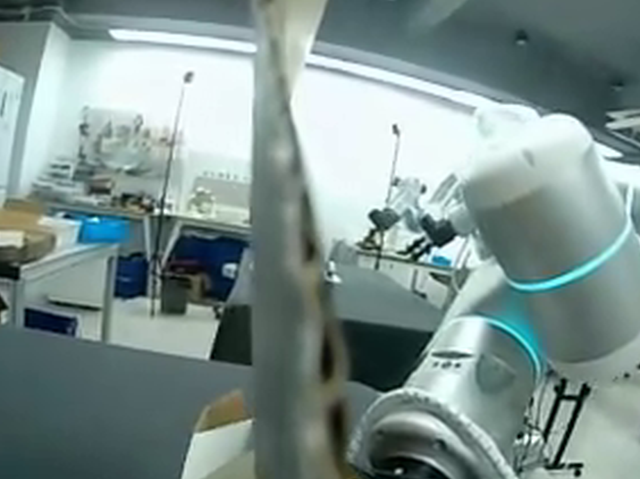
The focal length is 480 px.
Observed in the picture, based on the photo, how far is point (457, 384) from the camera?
1.027 ft

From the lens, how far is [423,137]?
5.106m

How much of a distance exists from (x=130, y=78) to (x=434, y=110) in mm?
3294

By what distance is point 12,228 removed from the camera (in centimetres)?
128.0

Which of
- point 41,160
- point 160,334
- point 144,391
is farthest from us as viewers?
point 41,160

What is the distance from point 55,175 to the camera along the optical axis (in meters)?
4.282

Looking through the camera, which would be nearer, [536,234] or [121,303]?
[536,234]

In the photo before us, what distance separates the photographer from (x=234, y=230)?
4343 millimetres

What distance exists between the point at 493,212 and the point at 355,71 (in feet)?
16.023

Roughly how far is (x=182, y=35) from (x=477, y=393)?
15.435ft

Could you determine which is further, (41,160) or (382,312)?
(41,160)

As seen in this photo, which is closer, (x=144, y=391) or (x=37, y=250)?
(x=144, y=391)

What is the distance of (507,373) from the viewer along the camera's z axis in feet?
1.062

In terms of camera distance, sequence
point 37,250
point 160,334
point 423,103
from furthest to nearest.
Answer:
point 423,103, point 160,334, point 37,250

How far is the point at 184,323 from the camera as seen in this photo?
345.9cm

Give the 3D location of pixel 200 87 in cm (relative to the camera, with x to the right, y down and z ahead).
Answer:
(-119.4, -159.4, 466.5)

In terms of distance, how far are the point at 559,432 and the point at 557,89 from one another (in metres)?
3.881

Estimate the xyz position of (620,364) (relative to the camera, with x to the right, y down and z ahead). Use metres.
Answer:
(0.210, 0.079, 0.275)

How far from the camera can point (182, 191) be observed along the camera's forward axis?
15.194ft

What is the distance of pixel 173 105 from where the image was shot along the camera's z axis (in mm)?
4615

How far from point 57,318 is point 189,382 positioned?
1.716 m

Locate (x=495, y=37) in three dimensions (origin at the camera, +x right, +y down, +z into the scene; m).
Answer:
(1.919, -2.196, 4.596)

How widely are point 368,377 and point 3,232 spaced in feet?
3.701
